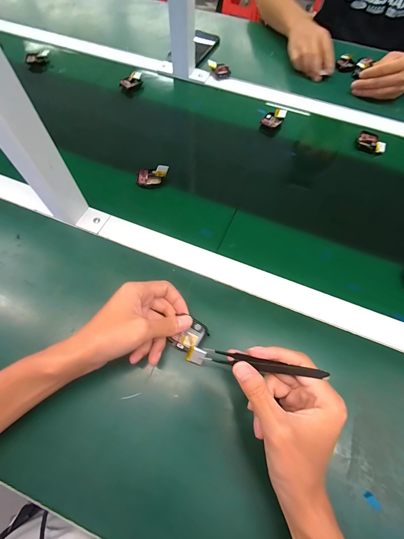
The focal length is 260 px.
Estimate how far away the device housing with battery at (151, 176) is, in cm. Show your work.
Endpoints: (136, 181), (167, 173)
Actual size ~ 5.5 cm
Apparent size = sqrt((167 - 136)**2 + (181 - 173)**2) = 32 px
Distance = focal length * actual size / apparent size = 260 * 5.5 / 32 = 44.7 cm
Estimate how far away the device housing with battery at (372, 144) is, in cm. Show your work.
Endpoints: (355, 139), (386, 148)
Actual size ~ 6.2 cm
Apparent size = sqrt((386 - 355)**2 + (148 - 139)**2) = 32 px
Distance = focal length * actual size / apparent size = 260 * 6.2 / 32 = 50.4 cm
